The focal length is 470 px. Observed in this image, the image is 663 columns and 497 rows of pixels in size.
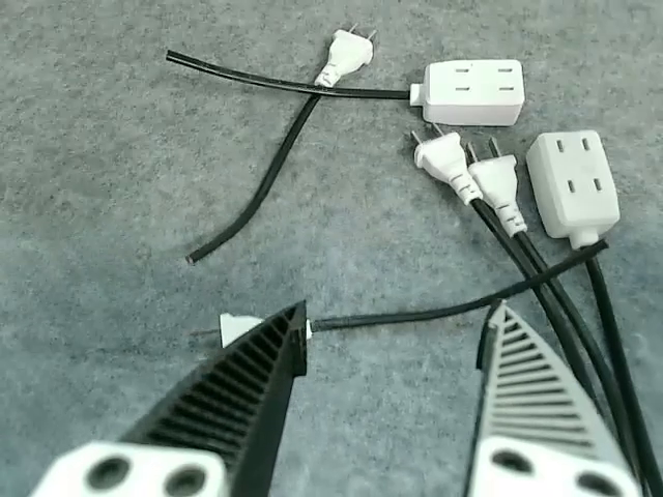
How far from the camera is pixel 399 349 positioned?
0.682 ft

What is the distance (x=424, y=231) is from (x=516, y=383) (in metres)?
0.143

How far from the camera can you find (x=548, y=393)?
0.295 feet

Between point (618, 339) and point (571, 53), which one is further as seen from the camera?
point (571, 53)

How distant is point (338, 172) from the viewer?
0.800ft

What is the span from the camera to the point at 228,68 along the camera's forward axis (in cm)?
27.1

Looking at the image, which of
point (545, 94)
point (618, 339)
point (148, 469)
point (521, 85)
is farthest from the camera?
point (545, 94)

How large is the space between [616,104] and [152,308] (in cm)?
26.8

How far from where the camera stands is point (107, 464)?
7.4 centimetres

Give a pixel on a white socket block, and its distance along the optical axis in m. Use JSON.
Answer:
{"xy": [574, 180], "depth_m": 0.220}

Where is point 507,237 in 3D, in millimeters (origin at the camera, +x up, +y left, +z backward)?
(5, -82, -218)

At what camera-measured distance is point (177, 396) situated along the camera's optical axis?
0.303ft

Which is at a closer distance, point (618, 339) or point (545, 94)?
point (618, 339)

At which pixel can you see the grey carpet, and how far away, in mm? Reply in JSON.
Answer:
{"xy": [103, 187], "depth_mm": 239}

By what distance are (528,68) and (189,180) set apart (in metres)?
0.202

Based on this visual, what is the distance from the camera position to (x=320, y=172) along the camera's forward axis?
0.800ft

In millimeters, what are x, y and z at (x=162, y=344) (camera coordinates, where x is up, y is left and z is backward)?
(-42, 75, -208)

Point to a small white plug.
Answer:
(240, 328)

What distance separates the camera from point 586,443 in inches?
3.07

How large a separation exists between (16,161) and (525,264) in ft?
0.857
